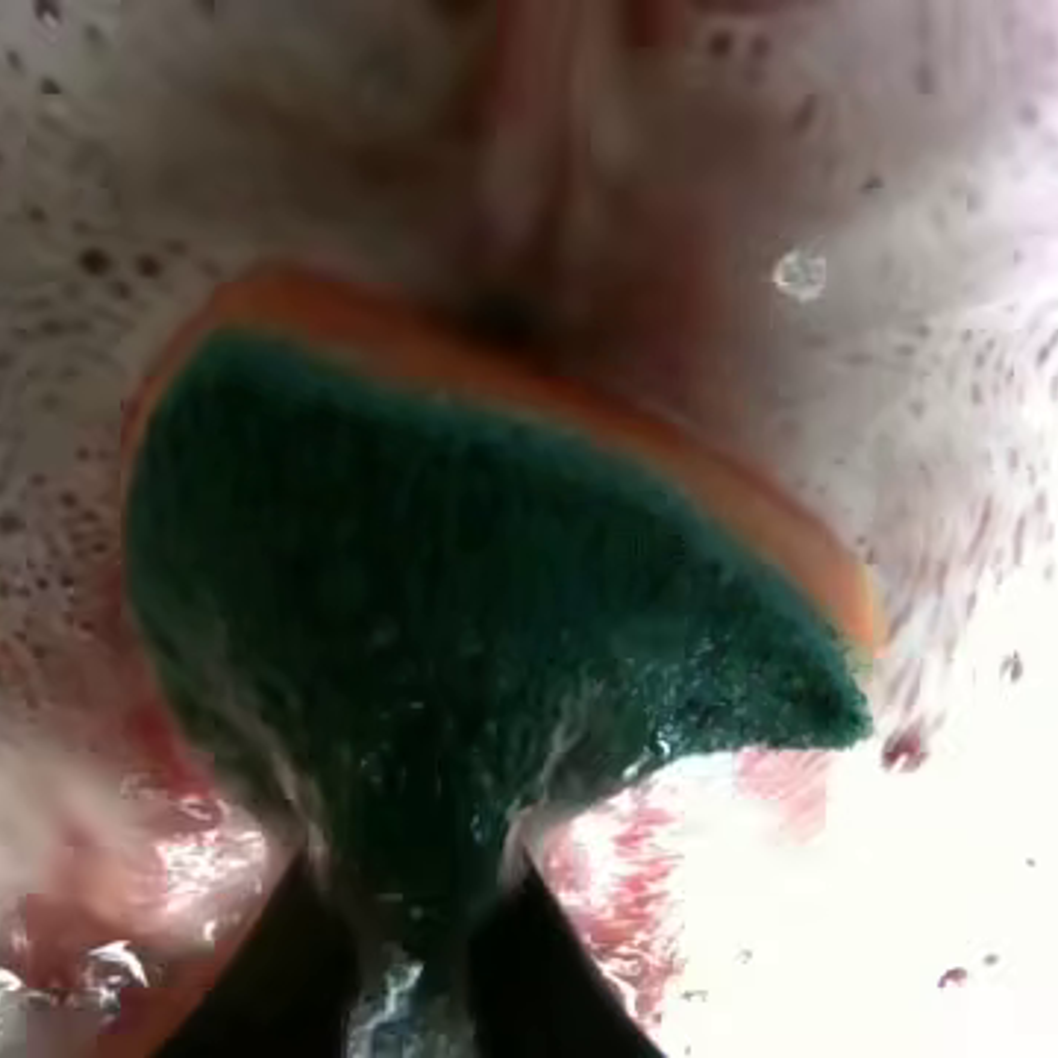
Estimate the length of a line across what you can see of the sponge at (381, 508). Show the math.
Actual size ≈ 6.2 cm
Opposite edges: (196, 318), (643, 777)
Size in the image = √((643 − 196)² + (777 − 318)²) = 641 px
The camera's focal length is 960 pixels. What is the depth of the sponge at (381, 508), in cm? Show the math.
Distance = focal length × actual size / size in the image = 960 × 6.2 / 641 = 9.3 cm
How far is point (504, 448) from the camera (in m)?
0.085
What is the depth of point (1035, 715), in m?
0.104
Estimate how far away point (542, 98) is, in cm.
8.3
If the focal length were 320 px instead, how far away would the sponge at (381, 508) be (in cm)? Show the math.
Distance = focal length × actual size / size in the image = 320 × 6.2 / 641 = 3.1 cm
